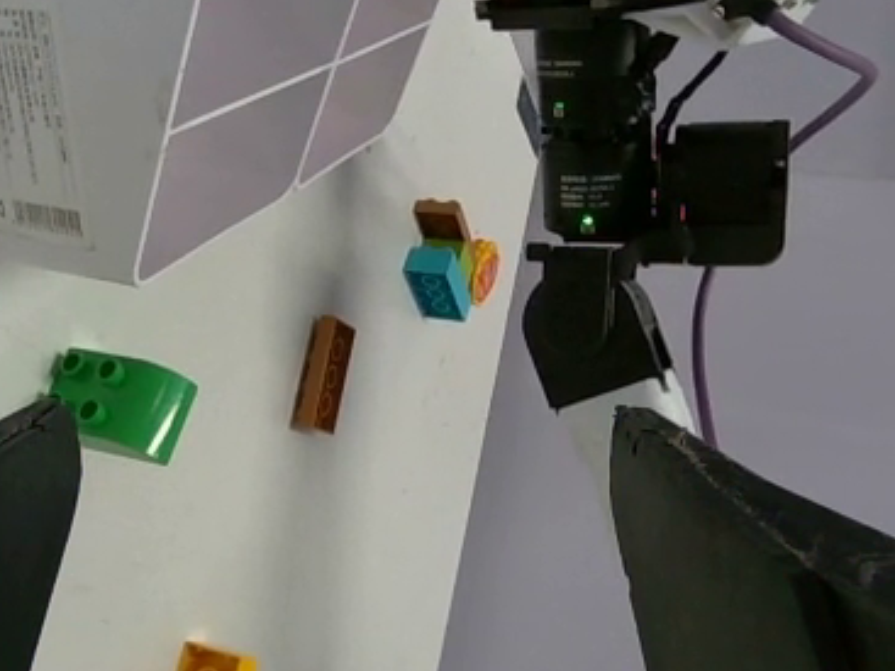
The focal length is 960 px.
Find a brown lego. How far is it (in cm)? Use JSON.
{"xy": [325, 369], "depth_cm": 53.7}
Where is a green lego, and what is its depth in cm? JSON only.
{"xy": [130, 406], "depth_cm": 33.7}
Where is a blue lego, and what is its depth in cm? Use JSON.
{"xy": [432, 272], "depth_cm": 65.2}
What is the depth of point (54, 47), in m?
0.246
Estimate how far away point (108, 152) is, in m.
0.253
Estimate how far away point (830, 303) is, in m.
0.893
